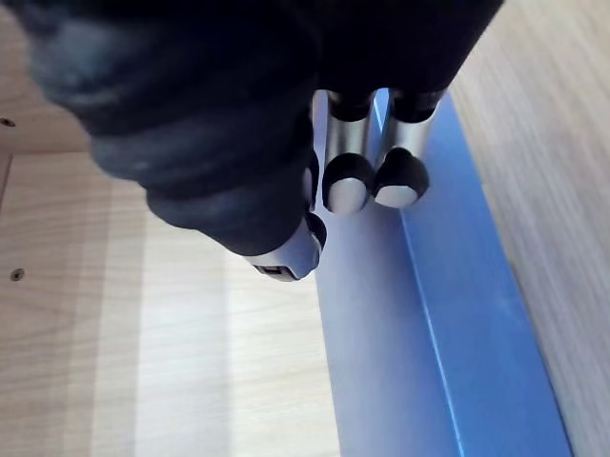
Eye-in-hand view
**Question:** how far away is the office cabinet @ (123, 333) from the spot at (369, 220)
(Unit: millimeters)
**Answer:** 283 mm.

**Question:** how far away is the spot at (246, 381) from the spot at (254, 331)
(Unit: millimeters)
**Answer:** 48 mm.

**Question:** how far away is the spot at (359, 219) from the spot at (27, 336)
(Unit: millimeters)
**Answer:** 359 mm.

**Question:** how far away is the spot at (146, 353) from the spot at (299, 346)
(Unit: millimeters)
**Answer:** 156 mm.

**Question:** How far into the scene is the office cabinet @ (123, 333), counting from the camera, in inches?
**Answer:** 11.6 in.

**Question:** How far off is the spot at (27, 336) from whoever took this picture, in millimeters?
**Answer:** 292 mm.

